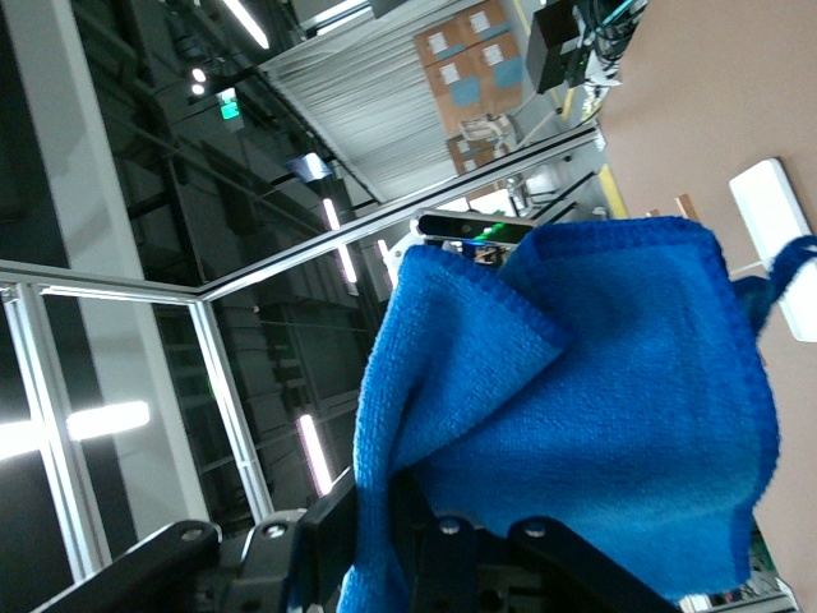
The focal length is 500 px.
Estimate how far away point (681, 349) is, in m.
0.149
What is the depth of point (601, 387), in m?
0.148
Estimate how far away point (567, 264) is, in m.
0.153
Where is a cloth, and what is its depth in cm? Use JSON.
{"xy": [580, 383], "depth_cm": 14.8}
